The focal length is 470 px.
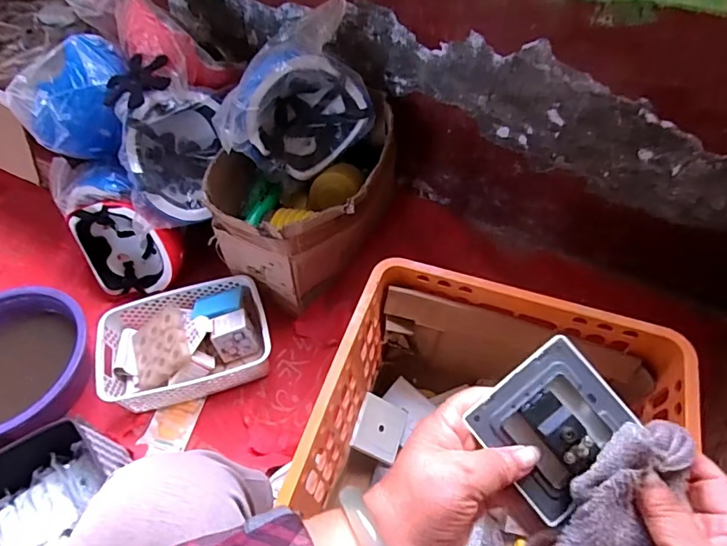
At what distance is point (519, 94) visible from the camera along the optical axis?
0.78m

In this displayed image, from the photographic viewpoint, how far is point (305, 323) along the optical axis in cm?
92.0

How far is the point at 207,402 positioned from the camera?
0.85 m

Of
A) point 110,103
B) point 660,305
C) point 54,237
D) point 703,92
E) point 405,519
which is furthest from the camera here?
point 54,237

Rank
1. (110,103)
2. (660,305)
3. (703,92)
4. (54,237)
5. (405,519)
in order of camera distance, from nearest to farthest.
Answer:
(405,519)
(703,92)
(110,103)
(660,305)
(54,237)

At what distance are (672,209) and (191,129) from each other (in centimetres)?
86.8

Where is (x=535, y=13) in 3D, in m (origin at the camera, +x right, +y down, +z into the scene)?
(0.237, -0.360, 0.670)

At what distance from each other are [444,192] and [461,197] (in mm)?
37

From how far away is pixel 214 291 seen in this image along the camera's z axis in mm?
894

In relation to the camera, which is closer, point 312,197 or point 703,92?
point 703,92

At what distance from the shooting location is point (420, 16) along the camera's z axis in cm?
75.5

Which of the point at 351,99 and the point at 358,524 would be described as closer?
the point at 358,524

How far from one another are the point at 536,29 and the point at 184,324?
0.73 meters

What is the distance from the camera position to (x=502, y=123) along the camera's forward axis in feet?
2.74

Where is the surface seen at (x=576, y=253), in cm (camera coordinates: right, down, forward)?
(43.3, -3.9, 99.0)

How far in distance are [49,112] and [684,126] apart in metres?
0.99

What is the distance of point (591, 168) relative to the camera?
82.3 centimetres

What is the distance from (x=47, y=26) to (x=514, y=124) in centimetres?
99.3

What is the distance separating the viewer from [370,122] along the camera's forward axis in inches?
34.40

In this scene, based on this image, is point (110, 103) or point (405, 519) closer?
point (405, 519)

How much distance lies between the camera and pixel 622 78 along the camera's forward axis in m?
0.69

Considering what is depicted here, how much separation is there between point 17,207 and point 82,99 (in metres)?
0.50

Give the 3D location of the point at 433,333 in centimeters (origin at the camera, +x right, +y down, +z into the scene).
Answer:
(10.9, 9.5, 74.8)
